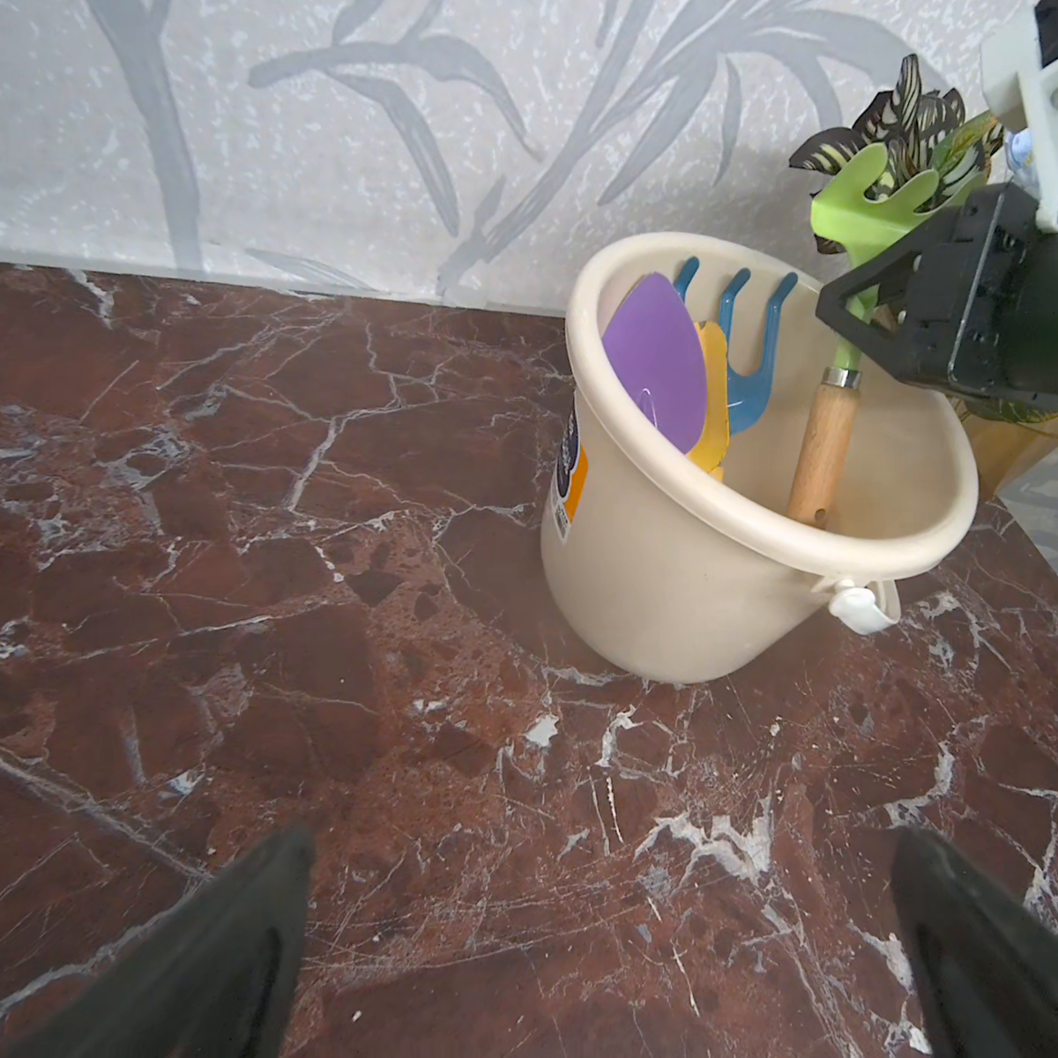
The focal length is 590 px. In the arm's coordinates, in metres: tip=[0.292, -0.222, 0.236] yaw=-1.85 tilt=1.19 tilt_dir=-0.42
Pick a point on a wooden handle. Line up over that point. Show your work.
Wooden handle: at (815, 487)
Going straight down, the gripper lands at: (427, 986)
Gap right in the image: about 0.161 m
Gap up in the image: about 0.206 m
Image right, in the arm's axes = (cos(yaw), sin(yaw)) = (cos(-1.85), sin(-1.85)) = (-0.276, -0.961)
Image up, in the arm's axes = (-sin(yaw), cos(yaw)) = (0.961, -0.276)
Move = gap right * image right + gap up * image up = 0.161 * (-0.276, -0.961) + 0.206 * (0.961, -0.276) = (0.154, -0.212) m
Target = tip + move = (0.292, -0.222) + (0.154, -0.212) = (0.446, -0.434) m
Length of the move = sqrt(0.154^2 + (-0.212)^2) = 0.262 m
Lined up before moving (within 0.02 m)? 0.262 >= 0.02, so no
